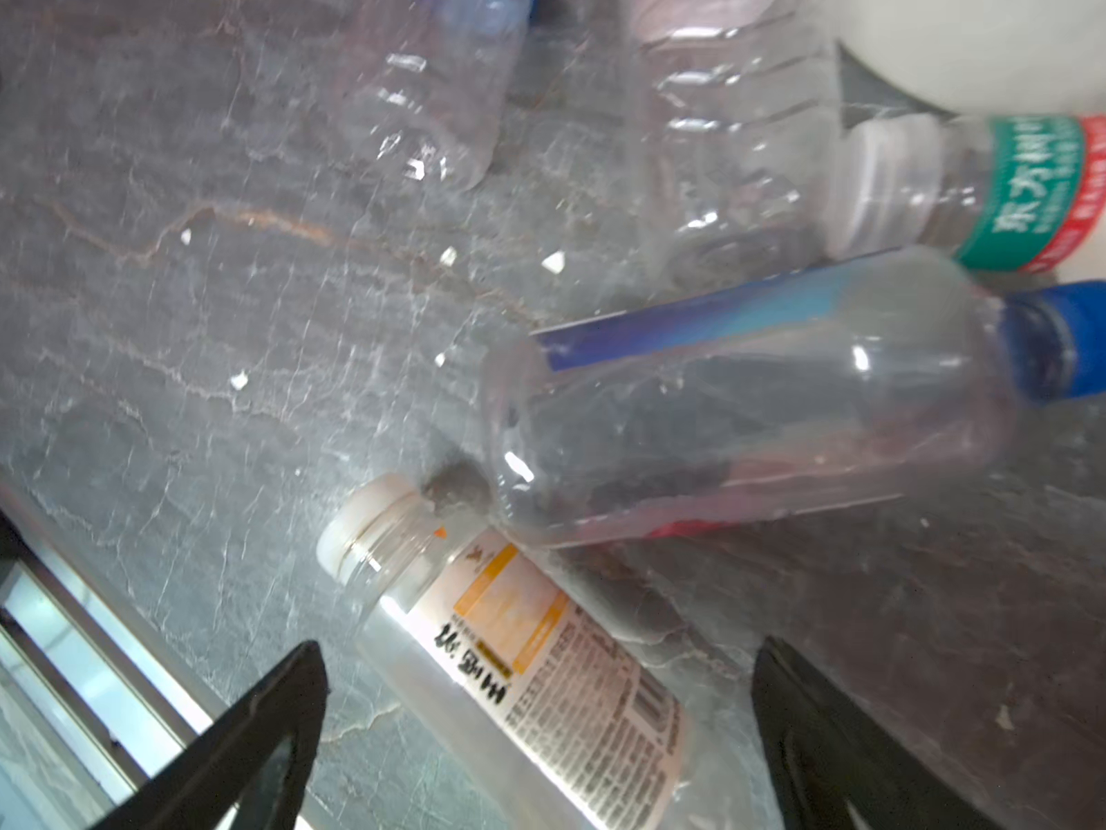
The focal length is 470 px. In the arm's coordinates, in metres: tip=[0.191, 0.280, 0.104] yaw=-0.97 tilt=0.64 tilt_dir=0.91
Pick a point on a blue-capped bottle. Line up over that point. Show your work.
Blue-capped bottle: pixel (852, 382)
Where the gripper would land: (568, 594)
Gap right in the picture ≈ 0.078 m
Gap up in the picture ≈ 0.058 m
Picture right, in the arm's axes = (cos(yaw), sin(yaw)) = (cos(-0.97), sin(-0.97)) = (0.565, -0.825)
Picture up, in the arm's axes = (-sin(yaw), cos(yaw)) = (0.825, 0.565)
Move = gap right · picture right + gap up · picture up = 0.078 · (0.565, -0.825) + 0.058 · (0.825, 0.565) = (0.092, -0.032) m
Goal = tip + move = (0.191, 0.280) + (0.092, -0.032) = (0.283, 0.248) m
Length of the move = √(0.092² + (-0.032)²) = 0.097 m
Lined up already (within 0.02 m)? 0.097 ≥ 0.02, so no
